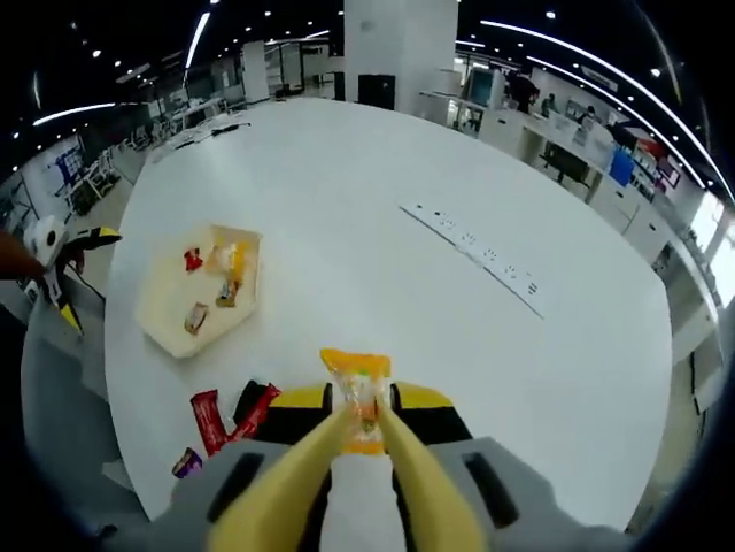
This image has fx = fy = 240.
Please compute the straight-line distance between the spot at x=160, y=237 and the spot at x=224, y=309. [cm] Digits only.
30.2
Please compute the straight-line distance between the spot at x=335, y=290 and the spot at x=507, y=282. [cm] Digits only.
23.9
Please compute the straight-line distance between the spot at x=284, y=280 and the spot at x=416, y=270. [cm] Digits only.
17.3
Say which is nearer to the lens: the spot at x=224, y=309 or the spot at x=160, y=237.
spot at x=224, y=309
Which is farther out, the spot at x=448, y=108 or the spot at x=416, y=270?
spot at x=448, y=108
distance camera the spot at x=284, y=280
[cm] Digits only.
30.1
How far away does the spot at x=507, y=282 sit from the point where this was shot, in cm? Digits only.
30.3
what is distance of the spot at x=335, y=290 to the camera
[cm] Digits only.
29.3
